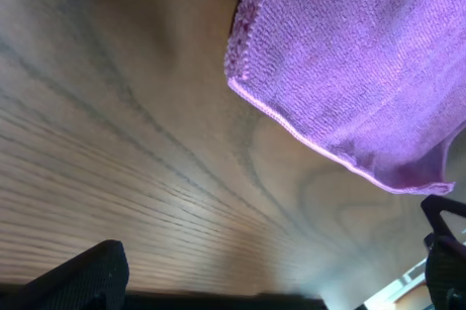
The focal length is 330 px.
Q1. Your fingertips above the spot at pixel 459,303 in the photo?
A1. yes

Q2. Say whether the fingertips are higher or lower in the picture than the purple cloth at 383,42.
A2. lower

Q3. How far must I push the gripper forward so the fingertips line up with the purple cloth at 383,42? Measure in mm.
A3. 112 mm

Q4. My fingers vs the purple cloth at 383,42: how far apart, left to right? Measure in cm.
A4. 6.2 cm right

